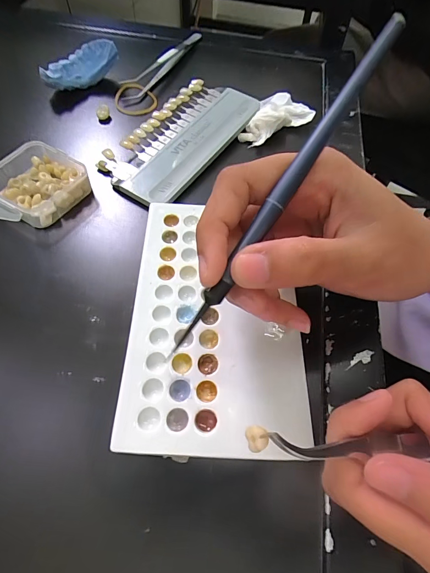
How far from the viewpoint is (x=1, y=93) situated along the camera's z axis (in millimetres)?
525

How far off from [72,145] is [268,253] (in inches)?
24.35

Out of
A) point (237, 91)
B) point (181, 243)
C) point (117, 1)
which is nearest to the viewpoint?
point (181, 243)

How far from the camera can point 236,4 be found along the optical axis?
0.373 metres

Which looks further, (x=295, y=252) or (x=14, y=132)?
(x=14, y=132)

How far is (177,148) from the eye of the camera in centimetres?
25.5

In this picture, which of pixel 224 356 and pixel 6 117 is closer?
pixel 224 356

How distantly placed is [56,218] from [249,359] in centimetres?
16.1

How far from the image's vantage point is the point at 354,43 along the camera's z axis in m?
0.618

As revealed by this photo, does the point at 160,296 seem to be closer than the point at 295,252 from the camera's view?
No

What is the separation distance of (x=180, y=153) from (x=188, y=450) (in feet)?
0.680

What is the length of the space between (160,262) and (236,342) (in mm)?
68

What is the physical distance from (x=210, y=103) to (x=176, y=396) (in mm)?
251

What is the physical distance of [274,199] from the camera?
0.126m

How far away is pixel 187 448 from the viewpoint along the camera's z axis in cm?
14.8

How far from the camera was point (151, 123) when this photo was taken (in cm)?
26.5

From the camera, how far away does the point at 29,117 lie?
1.851 ft

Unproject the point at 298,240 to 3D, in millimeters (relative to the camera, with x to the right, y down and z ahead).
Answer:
(31, -17, 121)

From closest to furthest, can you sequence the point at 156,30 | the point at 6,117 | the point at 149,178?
the point at 149,178 < the point at 156,30 < the point at 6,117

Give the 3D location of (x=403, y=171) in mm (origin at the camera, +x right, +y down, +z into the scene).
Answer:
(387, -236, 663)

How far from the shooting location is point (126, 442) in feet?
0.485

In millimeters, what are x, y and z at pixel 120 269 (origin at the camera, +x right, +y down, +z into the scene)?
(-181, -32, 618)

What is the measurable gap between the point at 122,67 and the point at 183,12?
0.113 meters
